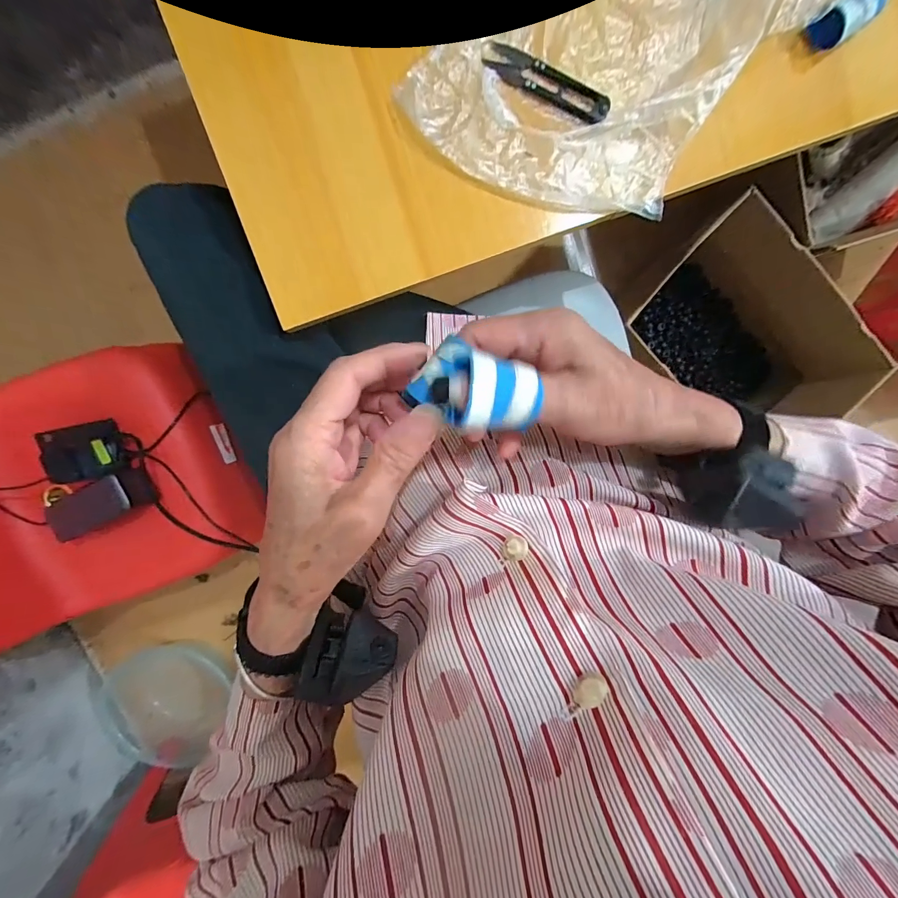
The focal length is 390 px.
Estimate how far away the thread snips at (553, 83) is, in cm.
30.4
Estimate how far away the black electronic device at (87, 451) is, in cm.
51.6
